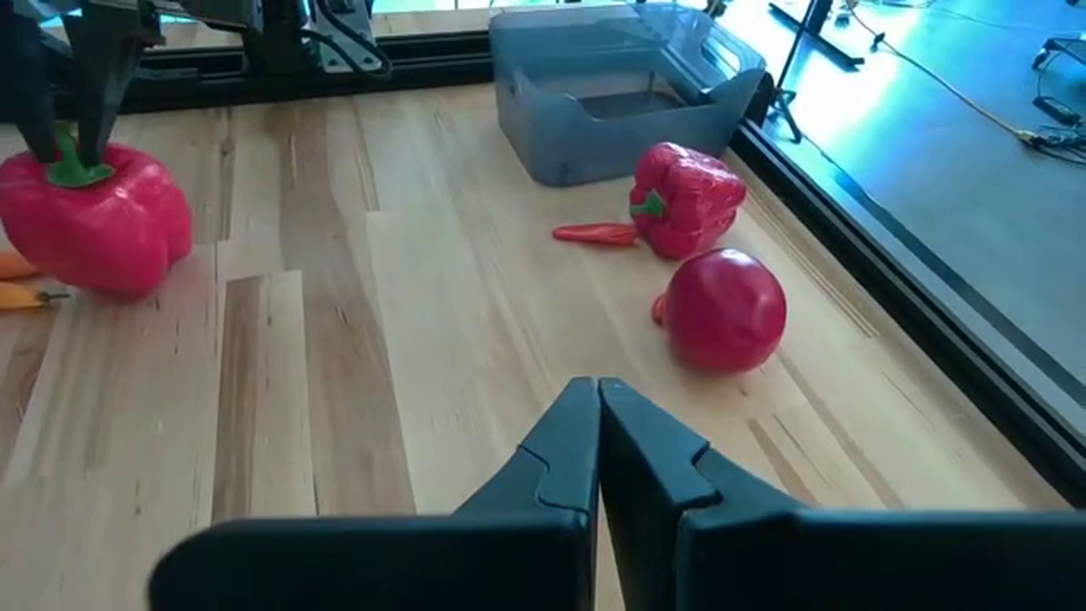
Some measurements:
Input: Which side of the red pepper at (95, 219), left or right, should a spoon go if it must sit between the red pepper at (95, 219) and the smooth red tomato at (725, 311) in the picture?
Output: right
Input: Panning which way, right or left, would be sensible if you want the red pepper at (95, 219) centred in the shot?
Output: left
Input: Once the photo is flipped left to right, which side of the frame holds the smooth red tomato at (725, 311), right or left?
Output: left
Input: In top-left-origin pixel coordinates, would checking whether the y of the red pepper at (95, 219) exceeds the y of the smooth red tomato at (725, 311) return true?
Output: no
